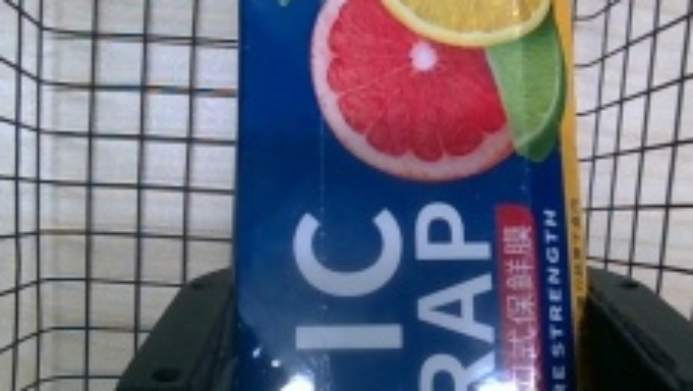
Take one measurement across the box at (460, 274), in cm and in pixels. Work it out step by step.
Real span: about 3.8 cm
Endpoints: (236, 274), (581, 274)
Apparent span = 581 - 236 = 345 px
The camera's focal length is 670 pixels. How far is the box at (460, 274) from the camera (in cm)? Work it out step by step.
Depth = focal length * real span / apparent span = 670 * 3.8 / 345 = 7.4 cm
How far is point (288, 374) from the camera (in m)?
0.071
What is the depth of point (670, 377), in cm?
6.8
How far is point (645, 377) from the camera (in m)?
0.072
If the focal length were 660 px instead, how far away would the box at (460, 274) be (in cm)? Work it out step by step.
Depth = focal length * real span / apparent span = 660 * 3.8 / 345 = 7.3 cm
